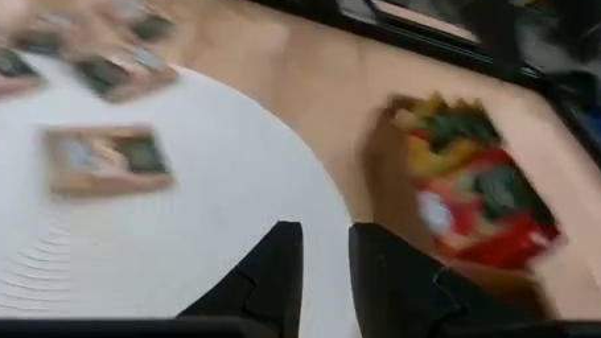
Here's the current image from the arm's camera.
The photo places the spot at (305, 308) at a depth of 0.25 m.
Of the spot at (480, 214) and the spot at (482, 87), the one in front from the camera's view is the spot at (480, 214).
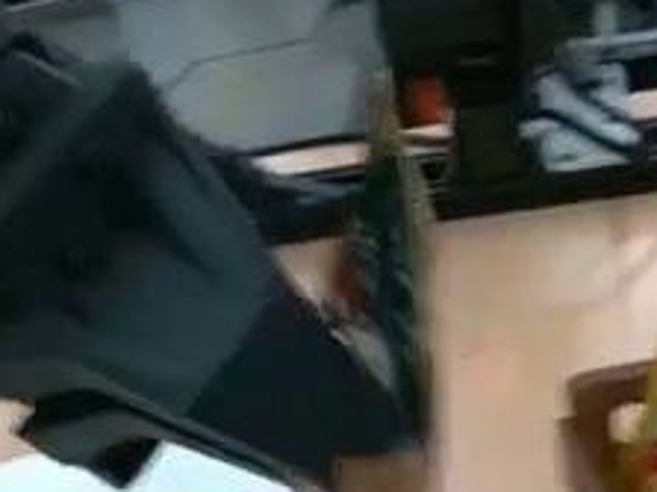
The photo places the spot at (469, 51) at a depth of 0.53 m.
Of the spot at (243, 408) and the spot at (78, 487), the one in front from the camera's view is the spot at (243, 408).
